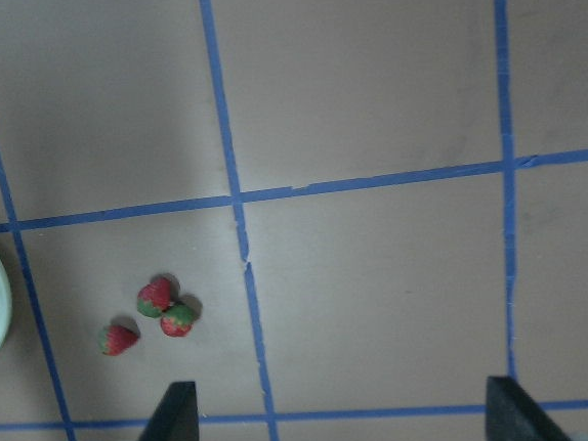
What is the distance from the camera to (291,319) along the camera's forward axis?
0.47 m

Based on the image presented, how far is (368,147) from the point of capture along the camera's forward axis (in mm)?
420

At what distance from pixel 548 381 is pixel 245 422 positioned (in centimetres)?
30.6

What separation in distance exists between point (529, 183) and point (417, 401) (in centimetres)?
23.7

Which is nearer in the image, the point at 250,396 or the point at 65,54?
the point at 65,54

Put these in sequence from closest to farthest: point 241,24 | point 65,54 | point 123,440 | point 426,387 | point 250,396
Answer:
point 241,24 < point 65,54 < point 426,387 < point 250,396 < point 123,440

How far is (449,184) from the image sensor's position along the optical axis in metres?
0.42

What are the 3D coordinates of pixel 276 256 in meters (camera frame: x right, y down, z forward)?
(-0.017, 0.034, 0.457)

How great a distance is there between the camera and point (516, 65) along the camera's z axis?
0.39 m

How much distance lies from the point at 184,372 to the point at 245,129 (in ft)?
0.86

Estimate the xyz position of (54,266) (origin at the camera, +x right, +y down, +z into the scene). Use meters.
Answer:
(-0.246, 0.047, 0.493)

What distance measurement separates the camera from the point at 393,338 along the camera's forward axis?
0.46 m

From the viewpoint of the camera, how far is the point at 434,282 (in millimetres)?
441

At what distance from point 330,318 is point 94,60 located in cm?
32.6

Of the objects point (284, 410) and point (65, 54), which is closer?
point (65, 54)

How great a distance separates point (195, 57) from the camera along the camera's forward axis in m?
0.42

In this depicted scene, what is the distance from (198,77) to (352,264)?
0.728 feet

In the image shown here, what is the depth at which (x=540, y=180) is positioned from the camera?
0.41 metres

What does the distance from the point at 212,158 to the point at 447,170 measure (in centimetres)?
21.2

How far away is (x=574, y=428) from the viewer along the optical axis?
45.5cm

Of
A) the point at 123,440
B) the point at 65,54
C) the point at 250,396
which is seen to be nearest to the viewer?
the point at 65,54

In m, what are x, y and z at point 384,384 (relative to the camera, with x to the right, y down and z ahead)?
(0.090, 0.163, 0.473)

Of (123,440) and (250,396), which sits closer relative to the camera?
(250,396)
